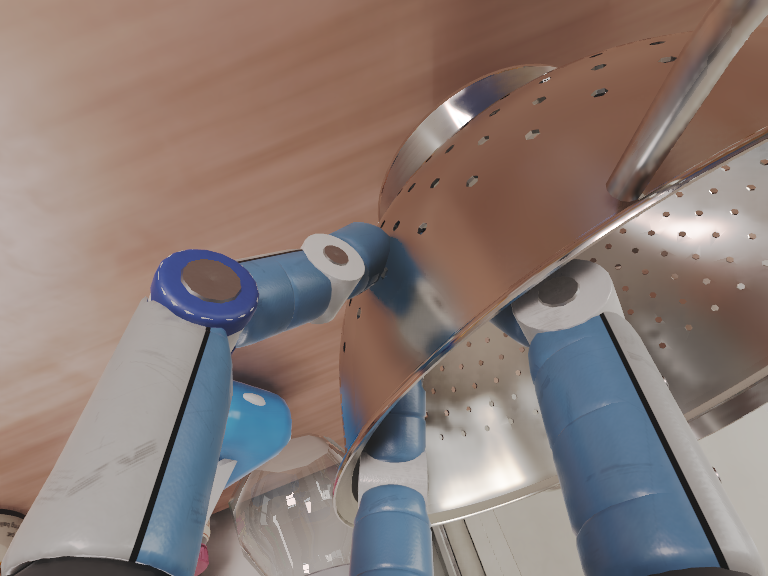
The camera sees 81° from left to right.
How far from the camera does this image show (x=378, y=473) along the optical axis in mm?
116

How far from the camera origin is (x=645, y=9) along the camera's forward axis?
0.259 meters

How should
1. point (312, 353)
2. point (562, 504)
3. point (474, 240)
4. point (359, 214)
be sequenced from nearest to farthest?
point (474, 240), point (359, 214), point (312, 353), point (562, 504)

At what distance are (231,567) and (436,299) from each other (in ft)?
2.103

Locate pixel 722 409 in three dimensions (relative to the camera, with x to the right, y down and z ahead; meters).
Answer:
(0.347, 0.125, 0.463)

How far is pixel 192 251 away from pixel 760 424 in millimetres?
1748

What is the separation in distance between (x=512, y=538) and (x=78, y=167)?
1439 millimetres

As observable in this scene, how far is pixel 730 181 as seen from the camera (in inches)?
8.20

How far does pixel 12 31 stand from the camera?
0.596ft

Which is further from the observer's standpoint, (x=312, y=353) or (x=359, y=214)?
(x=312, y=353)

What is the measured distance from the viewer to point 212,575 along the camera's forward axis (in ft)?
1.924

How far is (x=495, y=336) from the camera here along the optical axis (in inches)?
10.84

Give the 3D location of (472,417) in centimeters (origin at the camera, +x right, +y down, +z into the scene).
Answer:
(5.1, 7.5, 26.0)

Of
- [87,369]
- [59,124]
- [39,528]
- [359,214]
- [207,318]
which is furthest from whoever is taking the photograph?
[87,369]

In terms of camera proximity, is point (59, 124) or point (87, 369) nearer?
point (59, 124)

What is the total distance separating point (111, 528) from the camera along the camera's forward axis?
48mm

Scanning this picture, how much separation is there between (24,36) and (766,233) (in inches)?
13.22

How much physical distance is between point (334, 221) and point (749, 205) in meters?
0.224

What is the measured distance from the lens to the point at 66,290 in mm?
280

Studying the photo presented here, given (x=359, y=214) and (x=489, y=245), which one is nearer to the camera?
(x=489, y=245)

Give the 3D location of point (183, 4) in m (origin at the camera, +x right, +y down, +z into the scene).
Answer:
(-0.085, -0.120, 0.192)

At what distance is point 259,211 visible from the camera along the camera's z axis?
0.280m

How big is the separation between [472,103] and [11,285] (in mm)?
278
